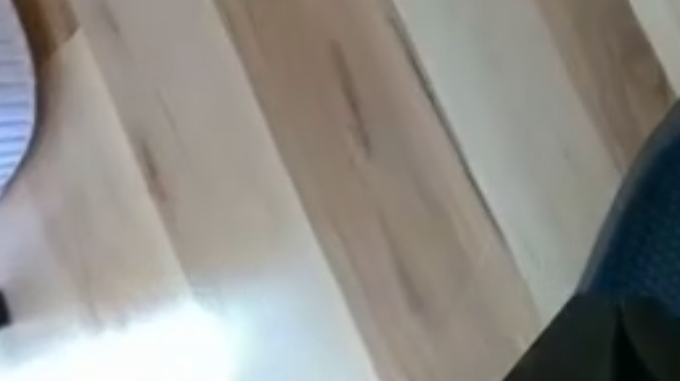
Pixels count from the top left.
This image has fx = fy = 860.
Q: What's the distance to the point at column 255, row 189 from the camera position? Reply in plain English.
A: The range from the camera to the point at column 255, row 189 is 0.211 meters.
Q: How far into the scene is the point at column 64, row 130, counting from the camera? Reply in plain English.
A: Measured from the camera, the point at column 64, row 130 is 0.252 meters away.
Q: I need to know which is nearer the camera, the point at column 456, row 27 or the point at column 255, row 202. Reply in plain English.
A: In the depth comparison of the point at column 456, row 27 and the point at column 255, row 202, the closer one is the point at column 456, row 27.
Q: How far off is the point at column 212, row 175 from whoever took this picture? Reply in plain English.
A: In camera coordinates, the point at column 212, row 175 has a depth of 0.219 meters.
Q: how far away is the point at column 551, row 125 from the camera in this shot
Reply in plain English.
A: The image puts the point at column 551, row 125 at a depth of 0.160 meters.
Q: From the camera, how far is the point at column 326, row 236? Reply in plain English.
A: In this image, the depth of the point at column 326, row 236 is roughly 0.198 meters.
